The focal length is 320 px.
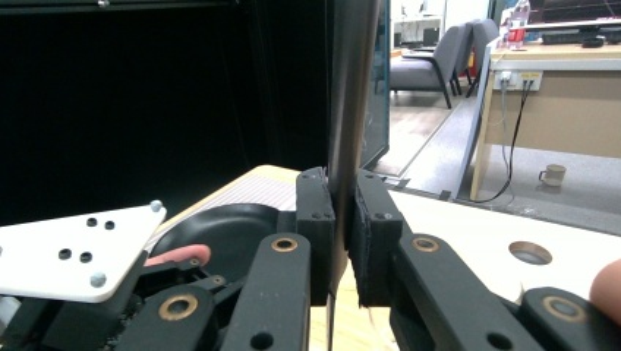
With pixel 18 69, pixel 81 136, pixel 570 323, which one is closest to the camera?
pixel 570 323

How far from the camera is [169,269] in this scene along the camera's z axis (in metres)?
0.194

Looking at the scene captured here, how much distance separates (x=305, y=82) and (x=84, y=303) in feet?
4.838

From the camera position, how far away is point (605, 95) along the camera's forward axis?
4.024 ft

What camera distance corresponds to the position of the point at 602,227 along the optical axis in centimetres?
140.4

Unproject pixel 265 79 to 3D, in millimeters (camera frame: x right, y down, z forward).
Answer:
(-214, -474, 1572)

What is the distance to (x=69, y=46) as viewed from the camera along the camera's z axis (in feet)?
3.093

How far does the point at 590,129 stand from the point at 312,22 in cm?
123.8

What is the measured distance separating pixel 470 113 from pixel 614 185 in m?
1.456

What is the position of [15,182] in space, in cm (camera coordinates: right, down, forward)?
(-84.4, 1.9, 90.7)

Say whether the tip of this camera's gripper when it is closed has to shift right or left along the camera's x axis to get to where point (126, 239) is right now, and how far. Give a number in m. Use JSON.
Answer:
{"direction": "left", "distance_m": 0.093}

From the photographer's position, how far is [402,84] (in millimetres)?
3221

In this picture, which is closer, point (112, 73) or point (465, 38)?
point (112, 73)

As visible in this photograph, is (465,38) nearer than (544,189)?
No

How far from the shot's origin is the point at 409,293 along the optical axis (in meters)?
0.067

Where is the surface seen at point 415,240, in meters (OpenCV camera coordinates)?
(0.025, 0.015, 0.074)

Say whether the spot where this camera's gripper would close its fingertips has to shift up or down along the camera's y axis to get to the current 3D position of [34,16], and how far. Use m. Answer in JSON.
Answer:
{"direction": "up", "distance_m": 0.441}

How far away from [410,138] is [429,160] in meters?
0.438

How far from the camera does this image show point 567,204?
62.23 inches

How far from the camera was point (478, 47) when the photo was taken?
3.322 m

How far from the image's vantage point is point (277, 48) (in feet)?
4.975

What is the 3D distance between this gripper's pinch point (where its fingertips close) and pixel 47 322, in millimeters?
117

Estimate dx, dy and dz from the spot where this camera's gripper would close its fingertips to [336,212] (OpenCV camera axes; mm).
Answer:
(-1, 4, -21)

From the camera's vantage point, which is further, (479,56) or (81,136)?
(479,56)

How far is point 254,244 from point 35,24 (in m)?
0.937

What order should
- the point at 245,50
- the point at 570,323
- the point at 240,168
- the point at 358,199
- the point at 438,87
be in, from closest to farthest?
the point at 570,323 < the point at 358,199 < the point at 245,50 < the point at 240,168 < the point at 438,87

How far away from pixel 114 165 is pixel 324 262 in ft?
4.139
